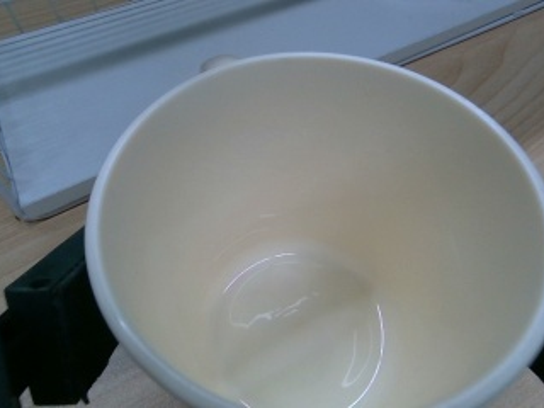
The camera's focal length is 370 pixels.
Taking the surface at column 402, row 294 as the reference, the surface at column 233, row 39 is farther away by 12.6 cm.
Taking the surface at column 390, row 148 as the reference, the surface at column 281, row 17 is farther away by 15.0 cm.
Taking the surface at column 232, row 75 as the reference, the surface at column 334, row 354 is farther away by 2.4 cm.
Going straight from the surface at column 232, row 75 to the surface at column 281, row 17 covers 18.4 cm.
